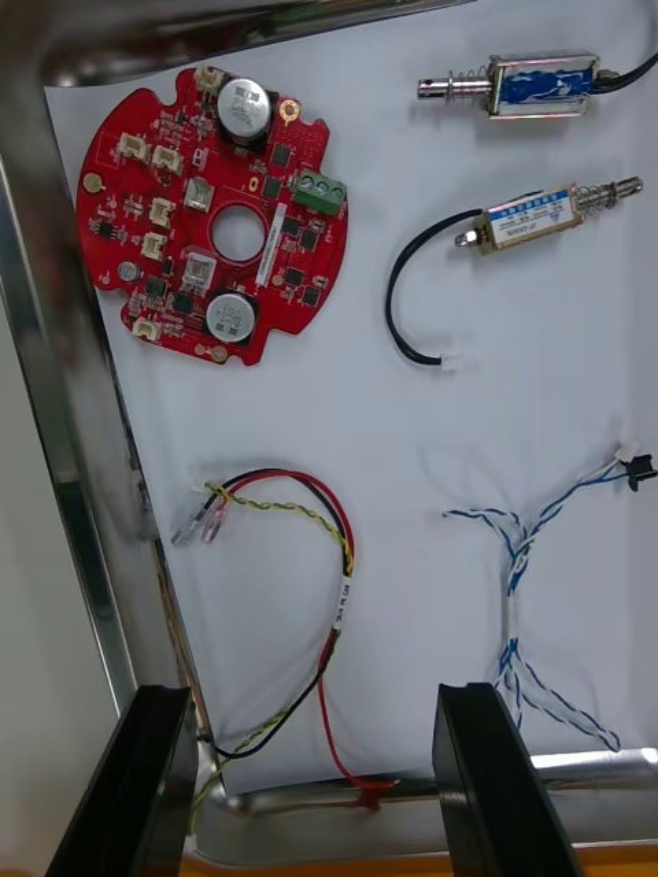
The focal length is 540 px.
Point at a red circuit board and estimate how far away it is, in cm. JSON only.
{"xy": [214, 219], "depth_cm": 18.5}
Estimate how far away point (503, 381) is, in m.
0.200
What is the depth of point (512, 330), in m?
0.195
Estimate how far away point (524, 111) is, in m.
0.166
